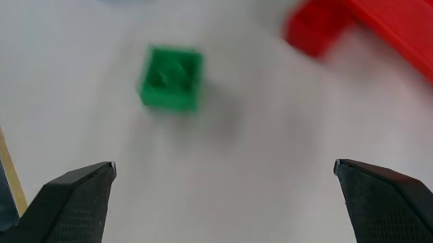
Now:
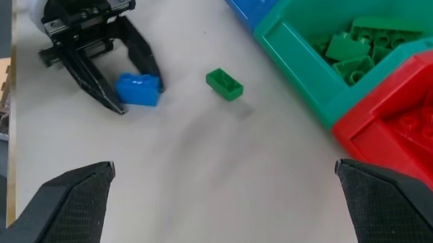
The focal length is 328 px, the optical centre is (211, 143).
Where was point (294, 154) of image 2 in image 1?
[278, 19]
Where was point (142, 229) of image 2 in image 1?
[136, 120]
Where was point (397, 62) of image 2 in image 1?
out of view
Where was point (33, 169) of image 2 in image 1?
[3, 85]
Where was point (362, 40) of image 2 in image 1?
out of view
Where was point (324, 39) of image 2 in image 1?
out of view
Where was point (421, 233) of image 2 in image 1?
on the gripper
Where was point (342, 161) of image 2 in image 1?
on the gripper
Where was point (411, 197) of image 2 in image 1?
on the gripper
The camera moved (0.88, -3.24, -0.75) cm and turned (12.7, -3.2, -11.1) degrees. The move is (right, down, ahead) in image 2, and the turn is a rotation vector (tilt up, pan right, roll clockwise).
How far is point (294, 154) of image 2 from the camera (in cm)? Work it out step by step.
In image 1: (278, 19)
Lens distortion: small
Without the rotation = (278, 19) rotated by (-12.7, 3.2, 11.1) degrees = (308, 111)
Disparity in y = 111 − 154 = -43 px
Pixels from centre = 111 − 143 = -32 px
Depth = (focal length × move down − pixels from centre × move ahead) ÷ disparity = (328 × (-3.24) − (-32) × (-0.75)) ÷ (-43) = (-1062.72 − 24) ÷ (-43) = -1086.72 ÷ (-43) = 25.3 cm
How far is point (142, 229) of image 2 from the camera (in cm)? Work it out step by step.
In image 1: (136, 120)
Lens distortion: small
Without the rotation = (136, 120) rotated by (-12.7, 3.2, 11.1) degrees = (153, 180)
Disparity in y = 180 − 229 = -49 px
Pixels from centre = 180 − 143 = 37 px
Depth = (focal length × move down − pixels from centre × move ahead) ÷ disparity = (328 × (-3.24) − 37 × (-0.75)) ÷ (-49) = (-1062.72 − (-27.75)) ÷ (-49) = -1034.97 ÷ (-49) = 21.1 cm
